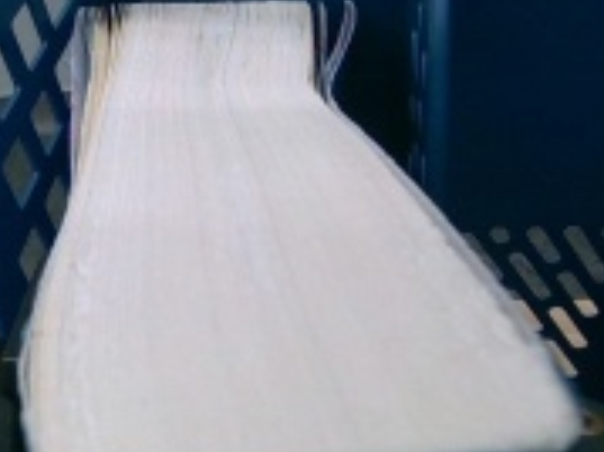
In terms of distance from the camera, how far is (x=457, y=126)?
0.22 metres

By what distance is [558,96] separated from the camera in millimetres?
215

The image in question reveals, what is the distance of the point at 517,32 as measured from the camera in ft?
0.66

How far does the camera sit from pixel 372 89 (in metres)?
0.21

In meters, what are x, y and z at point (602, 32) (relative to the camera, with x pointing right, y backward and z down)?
(0.073, -0.202, -0.048)

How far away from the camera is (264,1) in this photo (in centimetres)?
19.3

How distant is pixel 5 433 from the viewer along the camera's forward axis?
6.9 centimetres

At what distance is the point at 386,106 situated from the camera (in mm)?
219

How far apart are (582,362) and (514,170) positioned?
101mm

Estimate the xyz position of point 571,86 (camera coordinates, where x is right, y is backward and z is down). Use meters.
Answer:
(0.070, -0.213, -0.037)

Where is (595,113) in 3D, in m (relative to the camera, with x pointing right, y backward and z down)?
(0.078, -0.219, -0.030)

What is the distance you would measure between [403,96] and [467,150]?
0.090 feet

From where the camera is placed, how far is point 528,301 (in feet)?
0.91

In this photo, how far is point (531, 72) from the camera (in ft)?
0.69
